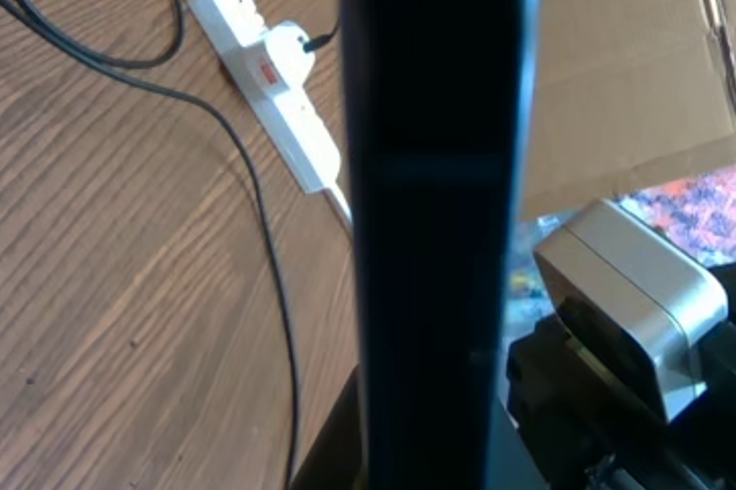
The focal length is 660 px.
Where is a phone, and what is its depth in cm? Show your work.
Position in the image: (436, 145)
Endpoints: (350, 171), (521, 163)
Span in the image = sqrt((521 - 350)^2 + (171 - 163)^2) = 171 px
Real span: about 1.2 cm
Distance = focal length * real span / span in the image = 660 * 1.2 / 171 = 4.6 cm
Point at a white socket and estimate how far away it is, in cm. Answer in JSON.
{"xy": [275, 74], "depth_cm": 53.3}
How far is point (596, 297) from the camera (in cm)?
14.9
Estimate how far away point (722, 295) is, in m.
0.14
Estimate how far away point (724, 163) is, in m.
0.98
